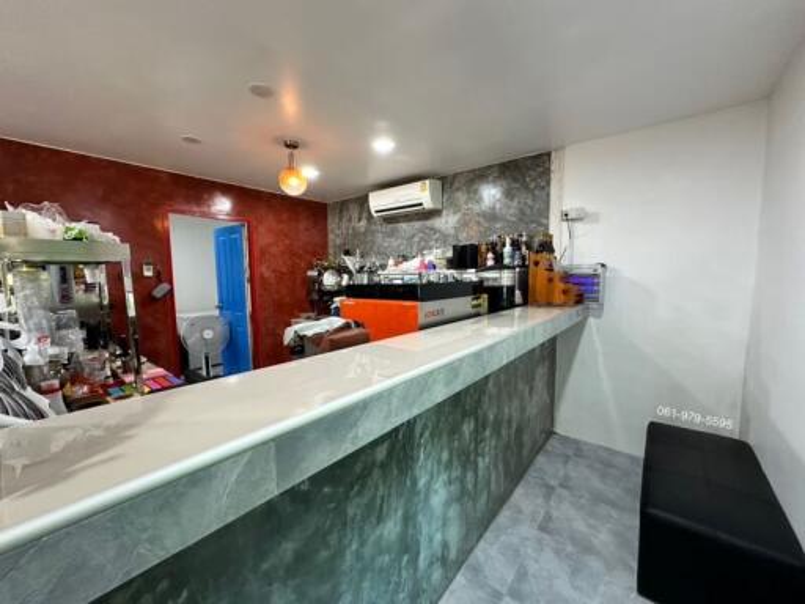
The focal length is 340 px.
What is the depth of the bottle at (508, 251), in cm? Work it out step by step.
Edges: (508, 236), (508, 266)
Actual span ≈ 23.3 cm
Apparent span = 266 - 236 = 30 px
Depth = focal length * actual span / apparent span = 340 * 23.3 / 30 = 264.1 cm
